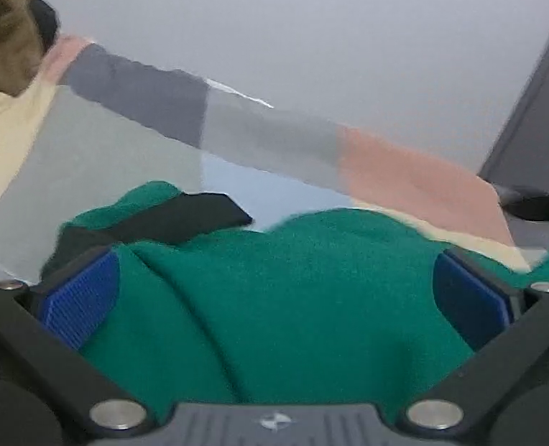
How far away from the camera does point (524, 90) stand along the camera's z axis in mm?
1724

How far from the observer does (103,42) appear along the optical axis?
145.5 cm

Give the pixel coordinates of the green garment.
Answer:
(315,297)

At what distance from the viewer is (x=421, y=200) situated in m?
0.649

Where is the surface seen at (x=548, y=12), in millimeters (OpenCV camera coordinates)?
(952, -695, 1567)

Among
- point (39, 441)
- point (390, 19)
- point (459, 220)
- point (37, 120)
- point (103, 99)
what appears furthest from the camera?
point (390, 19)

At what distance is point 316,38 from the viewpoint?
5.047ft

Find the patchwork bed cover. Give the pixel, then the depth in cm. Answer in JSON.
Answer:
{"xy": [272, 139], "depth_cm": 63.7}

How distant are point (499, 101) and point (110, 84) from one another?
1549 millimetres

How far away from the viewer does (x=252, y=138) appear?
2.037 ft

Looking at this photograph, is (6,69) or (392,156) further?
(392,156)

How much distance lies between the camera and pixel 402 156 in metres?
0.696

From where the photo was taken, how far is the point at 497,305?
109 mm

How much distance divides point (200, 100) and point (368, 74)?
1.104m

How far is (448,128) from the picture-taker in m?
1.774

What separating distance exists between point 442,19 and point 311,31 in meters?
0.429

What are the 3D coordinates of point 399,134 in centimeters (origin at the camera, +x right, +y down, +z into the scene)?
(42.5, -29.4, 176.3)

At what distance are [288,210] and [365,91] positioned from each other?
4.003 feet

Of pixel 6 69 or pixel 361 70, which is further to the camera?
pixel 361 70
